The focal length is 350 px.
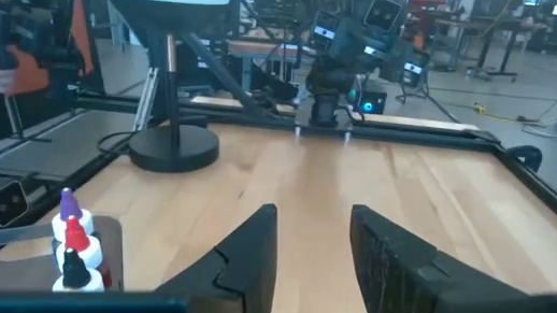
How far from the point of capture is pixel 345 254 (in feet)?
1.346

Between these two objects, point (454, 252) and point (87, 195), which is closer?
point (454, 252)

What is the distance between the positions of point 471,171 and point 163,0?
0.598 metres

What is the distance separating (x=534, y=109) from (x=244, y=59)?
3.495m

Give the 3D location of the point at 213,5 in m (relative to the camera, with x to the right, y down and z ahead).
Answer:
(-0.088, -0.204, 0.482)

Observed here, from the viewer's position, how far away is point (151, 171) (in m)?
0.560

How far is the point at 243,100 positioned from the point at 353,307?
543mm

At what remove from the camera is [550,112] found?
3.771 meters

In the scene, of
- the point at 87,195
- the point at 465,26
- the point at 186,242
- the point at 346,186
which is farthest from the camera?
the point at 465,26

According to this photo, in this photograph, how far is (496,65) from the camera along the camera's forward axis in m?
4.419

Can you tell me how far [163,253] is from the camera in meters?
0.389

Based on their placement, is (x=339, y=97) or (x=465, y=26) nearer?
(x=339, y=97)

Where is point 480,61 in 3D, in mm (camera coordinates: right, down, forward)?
(2580, -1209, 4451)

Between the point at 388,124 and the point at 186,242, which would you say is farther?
the point at 388,124

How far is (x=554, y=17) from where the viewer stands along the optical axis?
13.391 ft

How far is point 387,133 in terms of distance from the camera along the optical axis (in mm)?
761

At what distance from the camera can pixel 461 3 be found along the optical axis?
4.250 m

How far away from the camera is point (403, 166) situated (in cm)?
65.3

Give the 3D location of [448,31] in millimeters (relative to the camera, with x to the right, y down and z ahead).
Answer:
(2144, -1567, 4396)

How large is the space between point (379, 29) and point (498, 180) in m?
0.361

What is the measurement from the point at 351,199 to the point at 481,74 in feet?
15.814

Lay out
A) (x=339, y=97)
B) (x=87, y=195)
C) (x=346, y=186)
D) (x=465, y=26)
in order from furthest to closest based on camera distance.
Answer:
(x=465, y=26)
(x=339, y=97)
(x=346, y=186)
(x=87, y=195)

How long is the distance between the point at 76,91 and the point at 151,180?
1.396 ft
